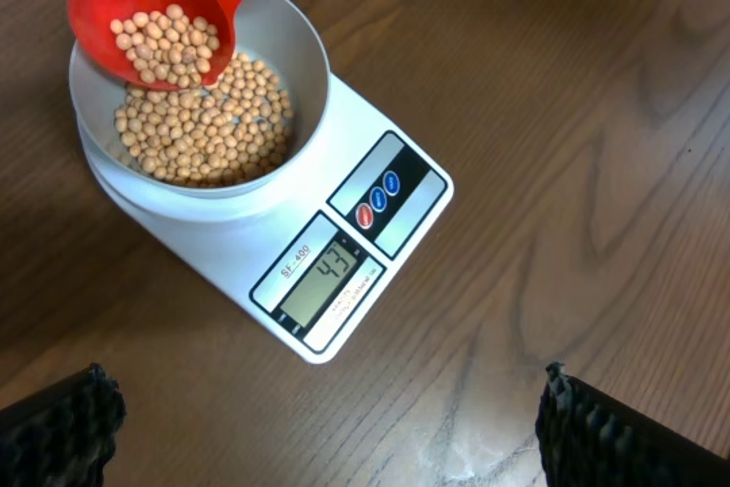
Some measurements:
Is the white scale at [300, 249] located at the right of the gripper, in this picture?
a. No
b. Yes
a

How much do the fingers need to go left or right to get in line with the scoop at [93, 34]?
a. 4.1 inches to the left
b. 4.1 inches to the right
a

What is the remaining forward travel for the fingers to reach the scoop at [93, 34]?
a. 3.1 inches
b. 9.8 inches
c. 17.6 inches
d. 5.5 inches
d

Is the display at a distance of less than 4 inches from the tips of the gripper fingers?
a. No
b. Yes
a

how far do I still have to push forward to be even with the white scale
a. 23.6 inches
b. 45.3 inches
c. 12.3 inches
d. 6.4 inches
d

